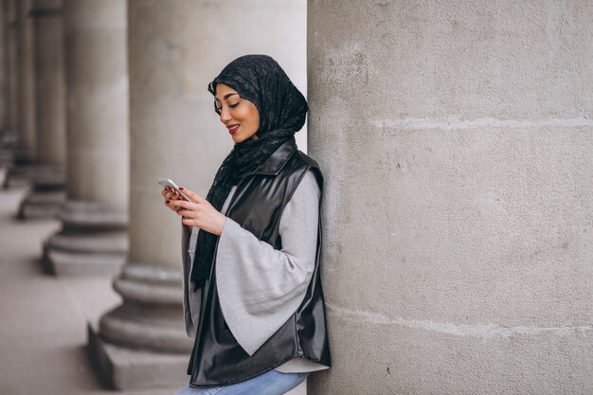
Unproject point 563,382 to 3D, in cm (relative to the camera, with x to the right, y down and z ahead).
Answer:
(82, 57, 269)

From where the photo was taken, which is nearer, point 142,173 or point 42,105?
point 142,173

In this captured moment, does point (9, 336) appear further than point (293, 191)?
Yes

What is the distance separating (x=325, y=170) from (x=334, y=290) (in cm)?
43

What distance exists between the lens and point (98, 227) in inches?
421

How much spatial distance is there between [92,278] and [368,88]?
26.6 ft

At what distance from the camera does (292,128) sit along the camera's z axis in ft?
10.6

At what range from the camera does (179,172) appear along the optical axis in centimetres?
638

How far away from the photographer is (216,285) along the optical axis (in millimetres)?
3102

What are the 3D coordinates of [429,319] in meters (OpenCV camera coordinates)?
(0.43, 0.39, 2.79)

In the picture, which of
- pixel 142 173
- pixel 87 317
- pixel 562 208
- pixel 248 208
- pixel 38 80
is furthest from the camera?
pixel 38 80

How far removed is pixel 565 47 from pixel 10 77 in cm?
2929

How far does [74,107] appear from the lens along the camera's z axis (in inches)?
431

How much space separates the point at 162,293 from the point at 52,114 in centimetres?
914

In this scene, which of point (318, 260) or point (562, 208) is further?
point (318, 260)

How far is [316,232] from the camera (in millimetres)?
3068

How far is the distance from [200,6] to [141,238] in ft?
5.96

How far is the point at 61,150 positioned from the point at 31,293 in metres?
5.86

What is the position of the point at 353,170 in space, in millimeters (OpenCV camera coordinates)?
(194, -90, 2945)

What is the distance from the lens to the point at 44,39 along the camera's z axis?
1470cm

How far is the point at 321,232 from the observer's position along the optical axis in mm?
3139

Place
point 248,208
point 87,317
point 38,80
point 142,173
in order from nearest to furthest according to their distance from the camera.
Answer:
1. point 248,208
2. point 142,173
3. point 87,317
4. point 38,80

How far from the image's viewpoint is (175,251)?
657 centimetres
